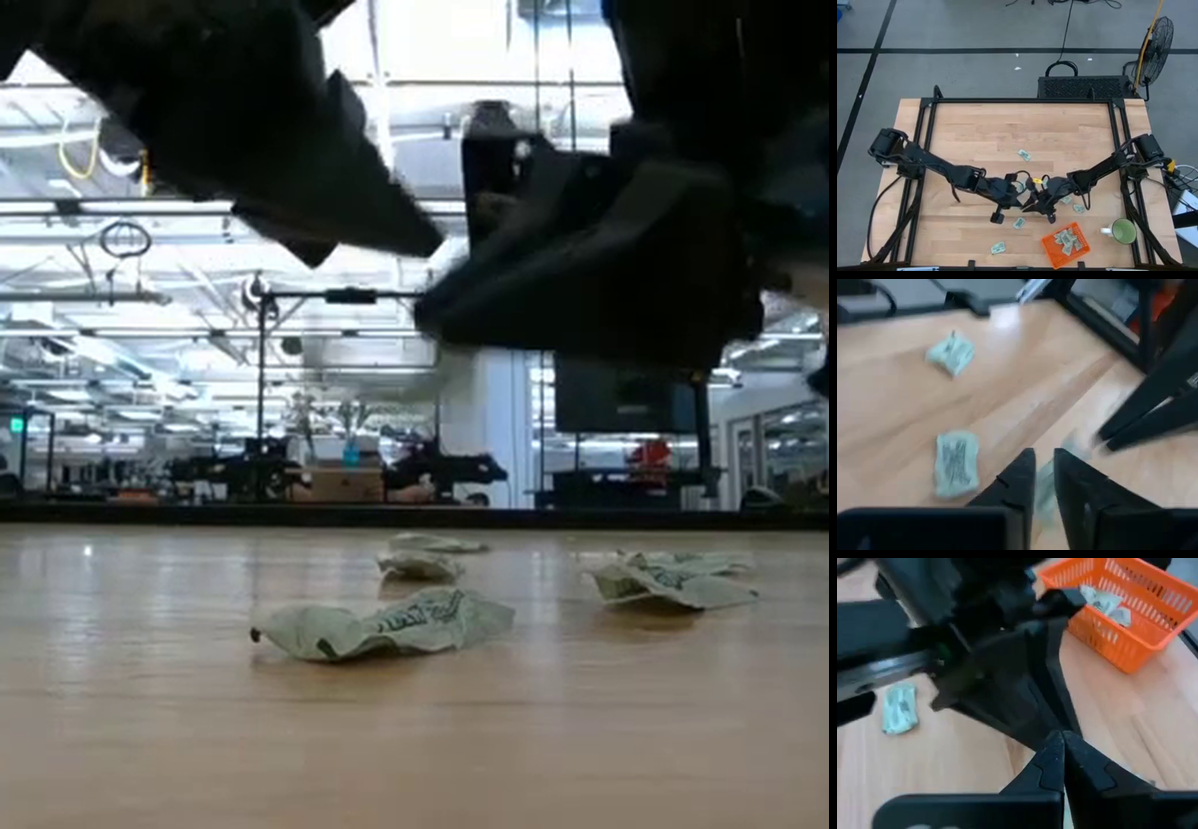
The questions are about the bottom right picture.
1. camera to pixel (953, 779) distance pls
20.7 cm
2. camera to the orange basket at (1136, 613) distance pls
30.1 cm
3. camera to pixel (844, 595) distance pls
35.1 cm
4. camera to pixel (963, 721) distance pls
23.5 cm
